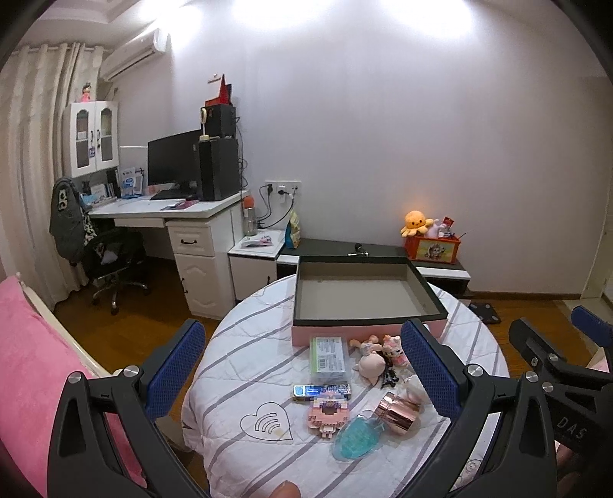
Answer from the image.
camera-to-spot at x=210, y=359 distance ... 34 centimetres.
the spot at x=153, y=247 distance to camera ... 199 centimetres.
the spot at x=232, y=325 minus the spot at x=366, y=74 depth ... -70 centimetres.
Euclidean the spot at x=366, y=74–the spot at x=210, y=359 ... 160 centimetres.
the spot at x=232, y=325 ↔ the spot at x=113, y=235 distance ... 158 centimetres.
